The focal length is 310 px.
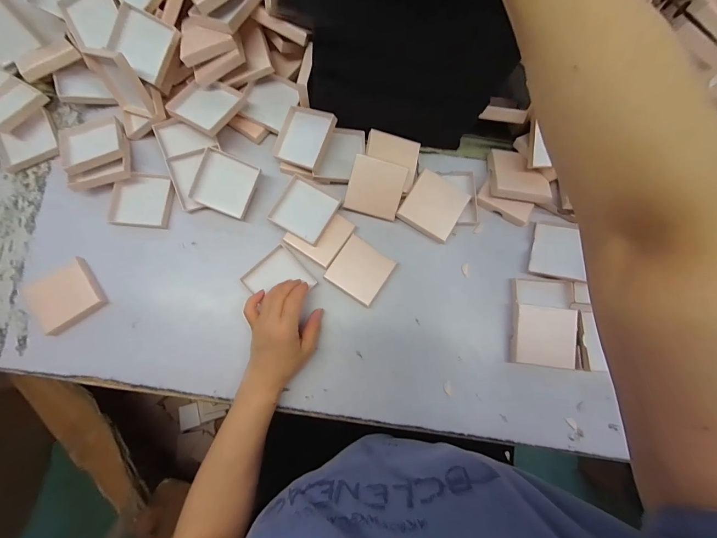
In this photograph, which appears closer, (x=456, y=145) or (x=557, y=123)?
(x=557, y=123)

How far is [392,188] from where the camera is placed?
429mm

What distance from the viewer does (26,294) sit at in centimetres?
41.3

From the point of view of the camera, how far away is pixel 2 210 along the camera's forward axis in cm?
43.2

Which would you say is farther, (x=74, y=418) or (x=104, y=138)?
(x=74, y=418)

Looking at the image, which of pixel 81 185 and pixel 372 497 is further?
pixel 81 185

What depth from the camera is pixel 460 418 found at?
405mm

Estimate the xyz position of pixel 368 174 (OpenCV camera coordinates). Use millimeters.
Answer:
(13, -128, 424)

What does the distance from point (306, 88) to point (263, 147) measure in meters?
0.109

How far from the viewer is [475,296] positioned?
17.31 inches

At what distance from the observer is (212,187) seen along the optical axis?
1.417ft

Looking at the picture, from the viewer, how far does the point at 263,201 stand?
45.0cm

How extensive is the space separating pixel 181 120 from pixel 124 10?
0.470ft

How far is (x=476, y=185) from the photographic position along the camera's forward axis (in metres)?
0.455

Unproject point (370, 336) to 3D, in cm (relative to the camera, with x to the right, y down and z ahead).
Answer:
(1.7, 9.1, 42.2)

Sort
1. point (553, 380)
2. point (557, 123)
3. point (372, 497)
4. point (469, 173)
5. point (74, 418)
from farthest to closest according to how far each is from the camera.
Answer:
point (74, 418) > point (469, 173) > point (553, 380) > point (372, 497) > point (557, 123)

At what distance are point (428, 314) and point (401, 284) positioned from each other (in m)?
0.056

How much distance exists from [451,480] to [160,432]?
1095 millimetres

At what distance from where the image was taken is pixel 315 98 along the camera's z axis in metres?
0.413

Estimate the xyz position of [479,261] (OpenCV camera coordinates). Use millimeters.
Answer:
(173, -11, 444)

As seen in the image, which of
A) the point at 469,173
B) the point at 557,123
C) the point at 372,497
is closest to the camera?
the point at 557,123

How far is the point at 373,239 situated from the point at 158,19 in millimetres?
395

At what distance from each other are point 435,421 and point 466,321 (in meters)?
0.138
